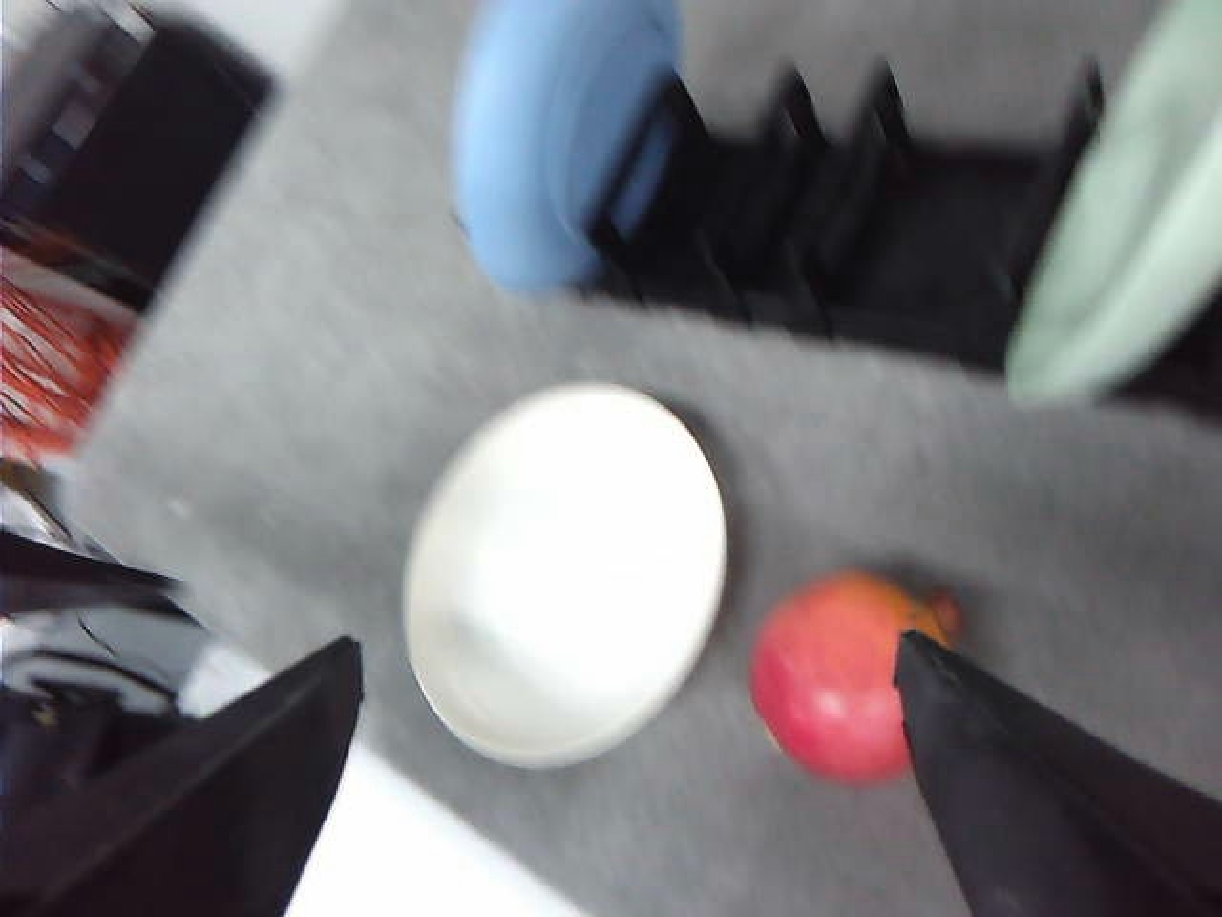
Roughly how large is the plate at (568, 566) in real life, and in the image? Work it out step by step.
True size ≈ 20.5 cm
Opposite edges: (565, 386), (565, 765)
Size in the image = 765 - 386 = 379 px
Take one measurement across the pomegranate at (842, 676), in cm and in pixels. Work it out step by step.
True size ≈ 7.7 cm
Opposite edges: (807, 768), (881, 578)
Size in the image = sqrt((881 - 807)^2 + (768 - 578)^2) = 204 px
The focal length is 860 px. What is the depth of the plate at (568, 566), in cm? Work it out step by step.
Depth = focal length * true size / size in the image = 860 * 20.5 / 379 = 46.5 cm
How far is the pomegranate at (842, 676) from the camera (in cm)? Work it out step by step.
Depth = focal length * true size / size in the image = 860 * 7.7 / 204 = 32.5 cm
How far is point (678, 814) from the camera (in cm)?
39.7
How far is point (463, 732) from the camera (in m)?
0.44
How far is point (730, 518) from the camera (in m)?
0.44
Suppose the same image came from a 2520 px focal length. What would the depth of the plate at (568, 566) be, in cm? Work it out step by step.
Depth = focal length * true size / size in the image = 2520 * 20.5 / 379 = 136.3 cm
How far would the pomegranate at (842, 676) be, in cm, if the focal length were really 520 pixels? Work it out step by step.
Depth = focal length * true size / size in the image = 520 * 7.7 / 204 = 19.6 cm
